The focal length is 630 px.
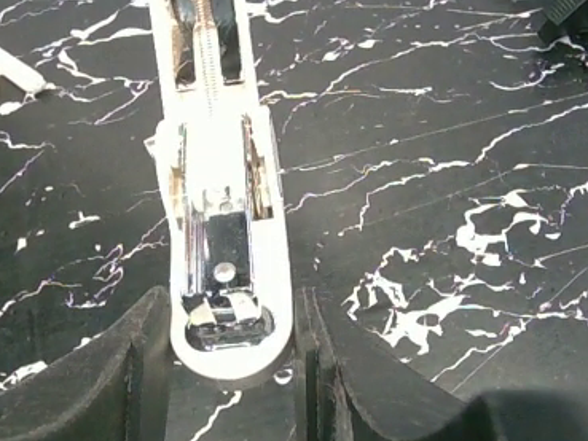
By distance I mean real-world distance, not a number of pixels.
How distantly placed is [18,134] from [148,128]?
0.261 ft

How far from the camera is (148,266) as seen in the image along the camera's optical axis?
30.6 cm

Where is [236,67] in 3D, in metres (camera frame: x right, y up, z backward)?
(-0.014, 0.036, -0.148)

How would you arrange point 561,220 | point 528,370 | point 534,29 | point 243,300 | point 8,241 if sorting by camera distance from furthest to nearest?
point 534,29 > point 8,241 > point 561,220 > point 528,370 > point 243,300

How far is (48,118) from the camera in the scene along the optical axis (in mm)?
360

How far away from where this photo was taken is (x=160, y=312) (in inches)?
4.97

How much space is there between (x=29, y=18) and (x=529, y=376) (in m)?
0.364

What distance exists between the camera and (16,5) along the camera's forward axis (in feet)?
1.352

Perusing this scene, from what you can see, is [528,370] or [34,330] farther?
[34,330]

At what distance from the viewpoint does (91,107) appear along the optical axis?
360 mm

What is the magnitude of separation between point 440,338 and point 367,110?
0.423 feet

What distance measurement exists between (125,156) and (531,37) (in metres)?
0.232

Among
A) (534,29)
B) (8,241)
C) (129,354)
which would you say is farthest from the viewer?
(534,29)

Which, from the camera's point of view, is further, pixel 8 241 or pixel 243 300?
pixel 8 241

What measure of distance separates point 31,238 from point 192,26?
0.215 metres

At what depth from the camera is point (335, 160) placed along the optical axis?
0.324m

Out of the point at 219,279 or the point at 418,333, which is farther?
the point at 418,333

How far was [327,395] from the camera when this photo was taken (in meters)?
0.102

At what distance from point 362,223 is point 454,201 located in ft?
0.149

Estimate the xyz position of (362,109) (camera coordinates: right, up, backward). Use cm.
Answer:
(3.6, 5.9, -33.7)

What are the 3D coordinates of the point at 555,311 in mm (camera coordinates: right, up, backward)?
(113, -39, -273)

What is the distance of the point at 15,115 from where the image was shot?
0.365 m

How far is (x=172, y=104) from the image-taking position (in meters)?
0.145
